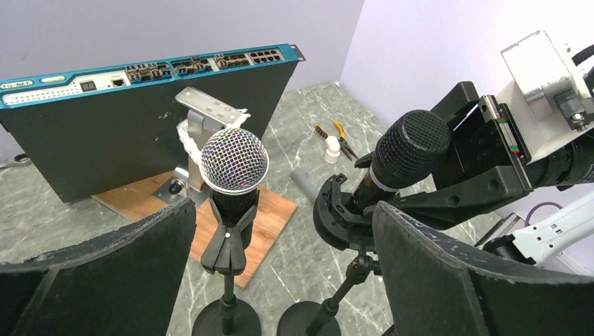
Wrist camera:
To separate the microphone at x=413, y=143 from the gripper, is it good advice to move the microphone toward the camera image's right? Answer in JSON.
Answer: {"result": "yes"}
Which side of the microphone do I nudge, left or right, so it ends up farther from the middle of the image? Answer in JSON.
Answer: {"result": "left"}
